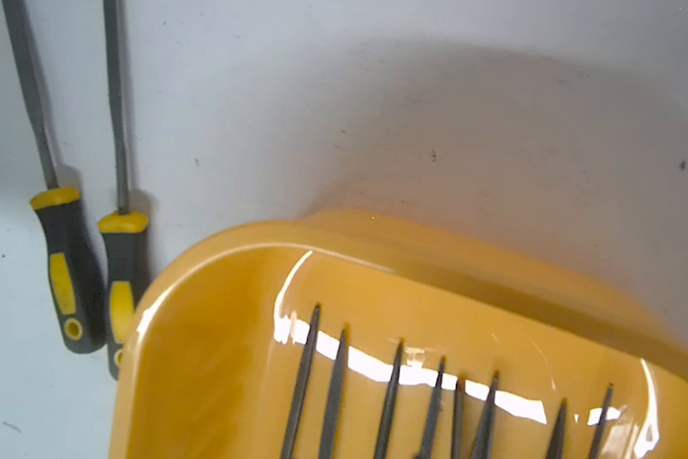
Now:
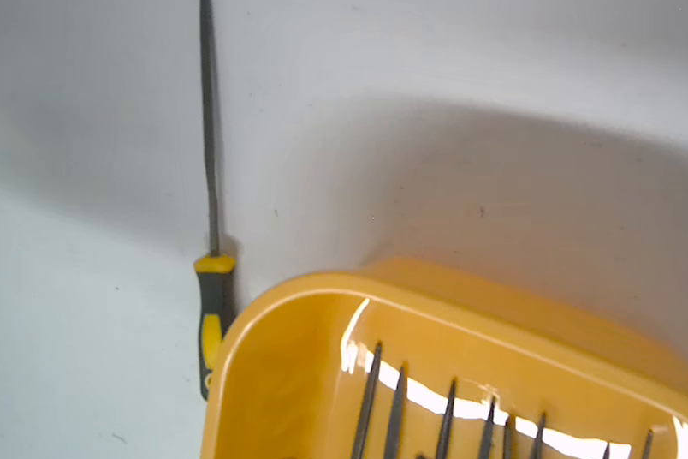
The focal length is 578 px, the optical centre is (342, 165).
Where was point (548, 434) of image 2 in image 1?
[500, 396]
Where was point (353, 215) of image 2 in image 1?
[288, 163]
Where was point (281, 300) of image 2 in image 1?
[208, 258]
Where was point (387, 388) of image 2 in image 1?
[325, 357]
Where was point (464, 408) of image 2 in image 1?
[410, 375]
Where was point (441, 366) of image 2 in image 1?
[386, 327]
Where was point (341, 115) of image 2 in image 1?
[273, 48]
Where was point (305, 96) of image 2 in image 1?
[230, 25]
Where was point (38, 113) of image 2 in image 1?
out of view
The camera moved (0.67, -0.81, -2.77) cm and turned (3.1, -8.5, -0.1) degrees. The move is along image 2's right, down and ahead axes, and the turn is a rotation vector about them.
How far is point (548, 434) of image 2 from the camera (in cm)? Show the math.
Match in image 1: (500, 396)
Lens distortion: small, but non-square pixels can throw off triangulation
Depth ~ 20.5 cm
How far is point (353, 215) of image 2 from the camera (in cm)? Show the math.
Match in image 1: (288, 163)
Lens distortion: small
Without the rotation = (288, 163) rotated by (-3.1, 8.5, 0.1) degrees = (374, 194)
Shift in x = 374 - 353 = 21 px
Pixels from centre = 374 - 342 = 32 px
Depth = (focal length * move right - pixels from centre * move ahead) / shift = (578 * 0.67 - 32 * (-2.77)) / 21 = (387.26 - (-88.64)) / 21 = 475.9 / 21 = 22.7 cm
